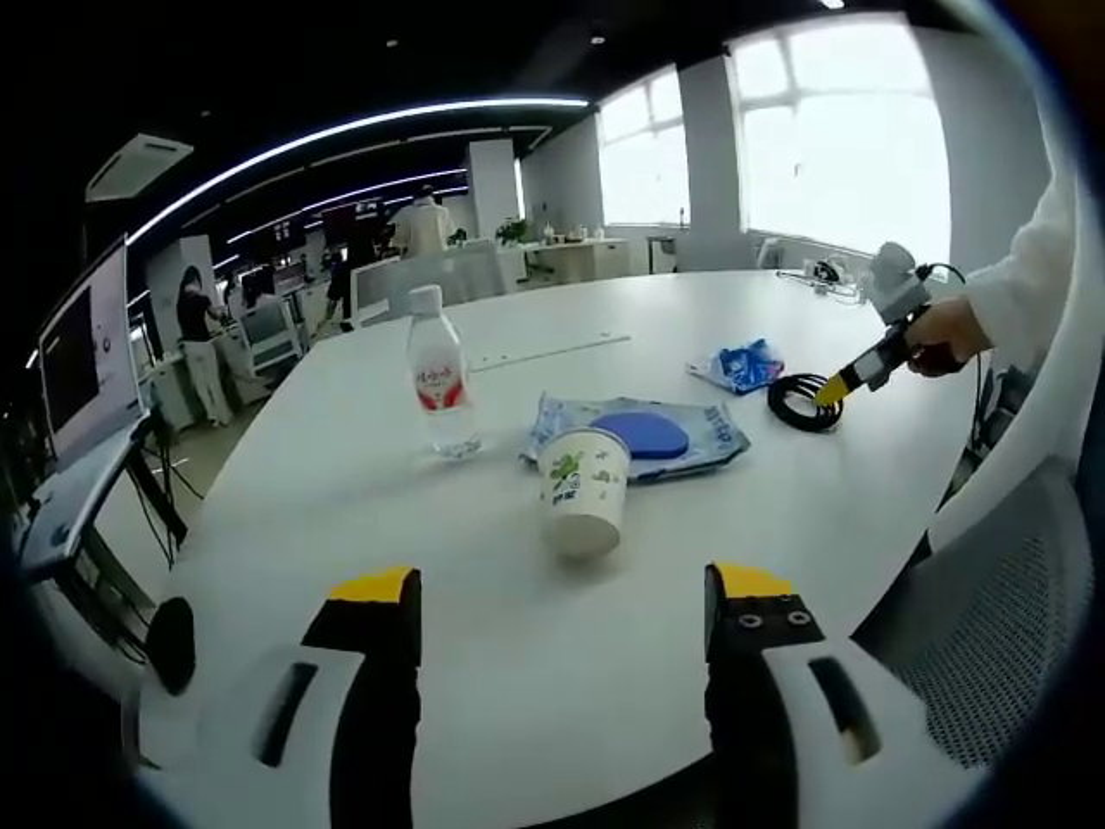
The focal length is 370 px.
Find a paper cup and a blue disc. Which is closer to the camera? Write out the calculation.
Paper cup: at (584, 461), depth ≈ 25.5 cm
Blue disc: at (653, 439), depth ≈ 35.3 cm
Comparison: 25.5 < 35.3
Closer: paper cup
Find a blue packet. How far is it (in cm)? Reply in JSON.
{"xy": [743, 370], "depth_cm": 47.3}
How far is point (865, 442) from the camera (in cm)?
31.4
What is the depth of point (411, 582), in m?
0.10
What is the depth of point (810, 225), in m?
1.85
